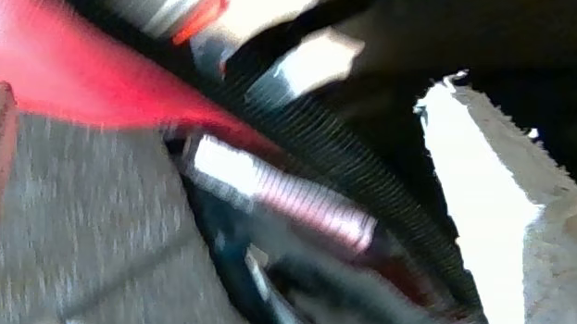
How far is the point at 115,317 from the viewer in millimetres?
764

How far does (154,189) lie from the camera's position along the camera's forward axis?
749 mm

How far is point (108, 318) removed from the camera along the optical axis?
0.760 m

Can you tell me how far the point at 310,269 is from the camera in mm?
336

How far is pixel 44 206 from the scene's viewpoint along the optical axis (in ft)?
2.280

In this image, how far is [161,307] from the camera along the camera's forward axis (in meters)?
0.788
